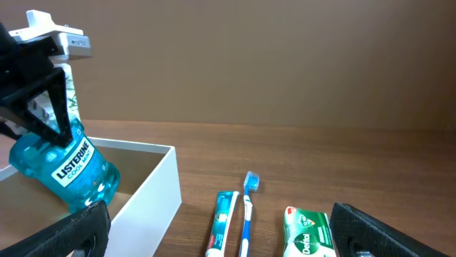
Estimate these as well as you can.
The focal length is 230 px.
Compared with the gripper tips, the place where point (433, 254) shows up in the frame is lower.
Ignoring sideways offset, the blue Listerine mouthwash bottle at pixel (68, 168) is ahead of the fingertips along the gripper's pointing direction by 13.2 cm.
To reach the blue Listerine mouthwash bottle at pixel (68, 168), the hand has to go left.
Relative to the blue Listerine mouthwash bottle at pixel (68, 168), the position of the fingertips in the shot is lower.
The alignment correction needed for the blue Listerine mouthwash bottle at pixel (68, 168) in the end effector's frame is 16.9 cm left and 7.0 cm down.
